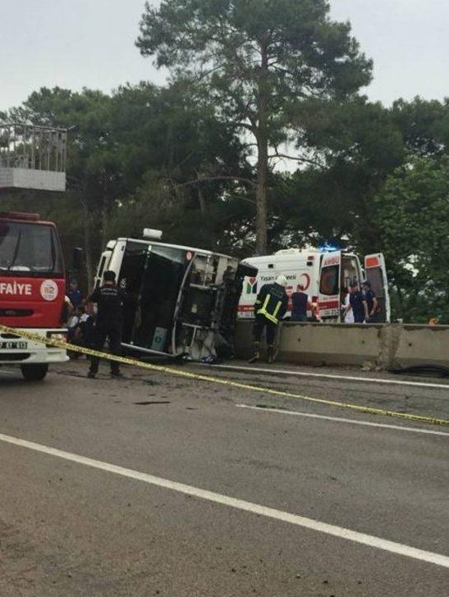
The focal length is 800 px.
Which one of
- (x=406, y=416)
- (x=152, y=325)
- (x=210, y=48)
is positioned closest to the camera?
(x=406, y=416)

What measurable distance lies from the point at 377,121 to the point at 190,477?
29226 mm

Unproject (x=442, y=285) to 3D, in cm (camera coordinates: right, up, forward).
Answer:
(822, 48, 3029)

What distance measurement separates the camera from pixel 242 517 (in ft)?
15.9

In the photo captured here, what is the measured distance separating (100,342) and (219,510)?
7569 millimetres

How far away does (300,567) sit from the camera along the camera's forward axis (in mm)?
4004

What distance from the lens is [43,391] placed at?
10.5 meters

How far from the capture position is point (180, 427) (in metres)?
7.95

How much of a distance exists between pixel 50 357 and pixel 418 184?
23.1 meters

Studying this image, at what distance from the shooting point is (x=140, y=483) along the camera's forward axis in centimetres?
565

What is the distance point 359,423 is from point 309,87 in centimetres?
2649

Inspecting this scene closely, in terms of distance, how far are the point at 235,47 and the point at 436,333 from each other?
2156 centimetres

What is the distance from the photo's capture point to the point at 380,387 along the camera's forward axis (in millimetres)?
11656

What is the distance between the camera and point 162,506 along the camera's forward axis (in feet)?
16.7

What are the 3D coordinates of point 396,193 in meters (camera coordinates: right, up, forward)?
(6.70, 4.12, 31.36)

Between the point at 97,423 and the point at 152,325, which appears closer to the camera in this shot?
the point at 97,423

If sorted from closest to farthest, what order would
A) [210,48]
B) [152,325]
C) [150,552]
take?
[150,552] → [152,325] → [210,48]

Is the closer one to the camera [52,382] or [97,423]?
[97,423]

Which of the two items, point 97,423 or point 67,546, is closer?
point 67,546

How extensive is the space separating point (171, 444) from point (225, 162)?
28.4 meters

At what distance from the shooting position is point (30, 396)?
10.0m

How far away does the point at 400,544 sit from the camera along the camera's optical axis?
434cm

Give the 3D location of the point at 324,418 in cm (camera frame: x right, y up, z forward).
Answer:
(108, -130, 861)
